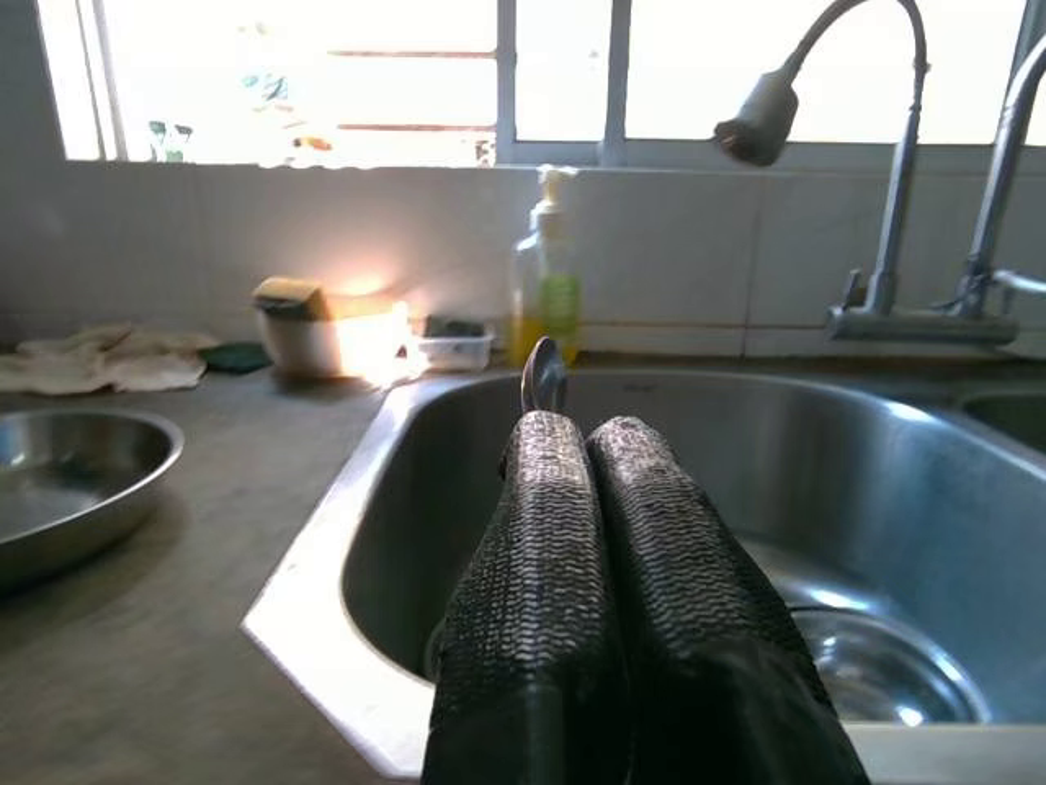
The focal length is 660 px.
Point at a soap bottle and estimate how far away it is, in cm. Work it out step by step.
Position in the image: (546, 287)
Endpoints: (514, 265), (573, 267)
Apparent size = sqrt((573 - 514)**2 + (267 - 265)**2) = 59 px
Physical size ~ 5.5 cm
Depth = focal length * physical size / apparent size = 660 * 5.5 / 59 = 61.5 cm
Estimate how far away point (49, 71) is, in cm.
65.5
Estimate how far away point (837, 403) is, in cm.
59.6
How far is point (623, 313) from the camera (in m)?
0.685
